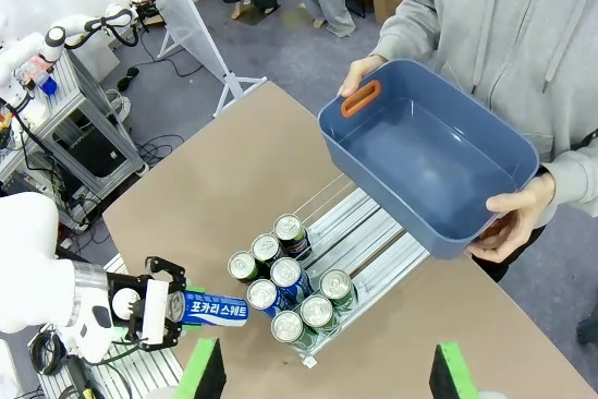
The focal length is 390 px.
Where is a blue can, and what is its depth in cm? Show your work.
Position in the image: (289, 275)
Edges: (280, 288), (302, 269)
Apparent size = sqrt((302 - 280)**2 + (288 - 269)**2) = 29 px
Actual size ~ 4.9 cm
Depth = focal length * actual size / apparent size = 390 * 4.9 / 29 = 65.9 cm
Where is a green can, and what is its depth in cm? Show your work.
Position in the image: (289, 328)
Edges: (283, 342), (302, 323)
Apparent size = sqrt((302 - 283)**2 + (342 - 323)**2) = 27 px
Actual size ~ 4.4 cm
Depth = focal length * actual size / apparent size = 390 * 4.4 / 27 = 63.6 cm
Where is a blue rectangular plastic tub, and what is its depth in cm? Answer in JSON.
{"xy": [412, 138], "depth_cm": 62.4}
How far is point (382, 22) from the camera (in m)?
2.20
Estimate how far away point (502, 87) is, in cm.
52.6
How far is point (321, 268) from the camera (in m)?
0.79
